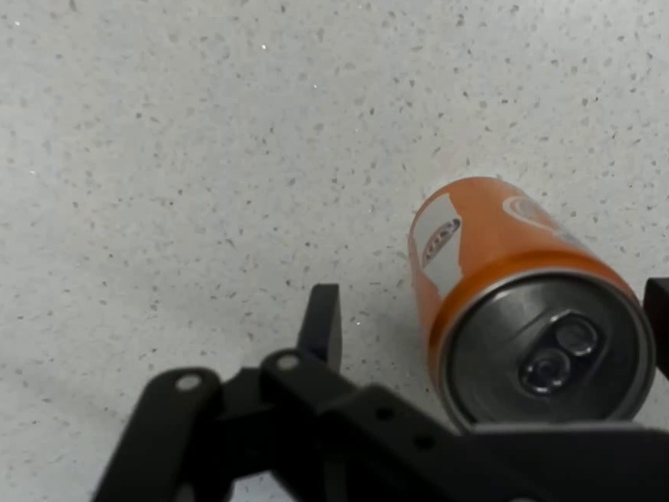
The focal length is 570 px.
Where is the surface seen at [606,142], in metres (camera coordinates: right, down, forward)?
(0.110, -0.044, 0.219)

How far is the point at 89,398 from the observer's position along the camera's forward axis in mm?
269

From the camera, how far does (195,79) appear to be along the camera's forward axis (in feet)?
0.73

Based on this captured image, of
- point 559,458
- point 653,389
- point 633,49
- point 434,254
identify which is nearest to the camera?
point 559,458

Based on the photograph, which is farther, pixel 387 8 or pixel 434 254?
pixel 387 8

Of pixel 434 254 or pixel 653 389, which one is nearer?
pixel 434 254

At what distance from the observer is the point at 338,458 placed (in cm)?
9.6

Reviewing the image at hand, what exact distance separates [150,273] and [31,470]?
0.395ft

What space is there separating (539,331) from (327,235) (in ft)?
0.39

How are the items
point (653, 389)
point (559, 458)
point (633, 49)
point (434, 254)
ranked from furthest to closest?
point (653, 389), point (633, 49), point (434, 254), point (559, 458)

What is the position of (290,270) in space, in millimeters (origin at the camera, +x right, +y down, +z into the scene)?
(-18, 8, 244)

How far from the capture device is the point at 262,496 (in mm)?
279

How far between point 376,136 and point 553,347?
0.12 meters

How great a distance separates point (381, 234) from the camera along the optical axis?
0.24 meters

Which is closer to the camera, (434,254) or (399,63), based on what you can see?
(434,254)

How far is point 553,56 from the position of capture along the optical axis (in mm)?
211

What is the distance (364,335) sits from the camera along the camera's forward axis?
0.25 meters

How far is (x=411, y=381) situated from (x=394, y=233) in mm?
70

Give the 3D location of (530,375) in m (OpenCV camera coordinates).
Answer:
(0.050, 0.032, 0.140)

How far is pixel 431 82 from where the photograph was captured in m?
0.22

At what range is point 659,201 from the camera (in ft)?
0.73

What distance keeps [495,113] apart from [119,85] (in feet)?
0.48

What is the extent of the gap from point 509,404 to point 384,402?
0.205ft
